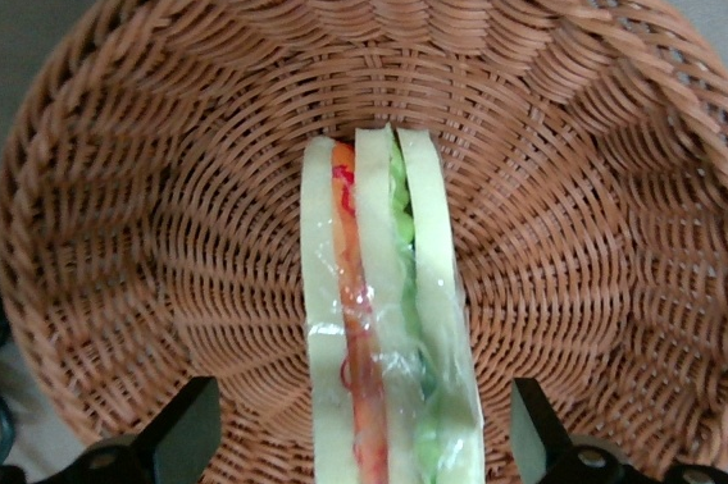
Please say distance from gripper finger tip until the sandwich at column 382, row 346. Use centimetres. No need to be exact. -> 2 centimetres
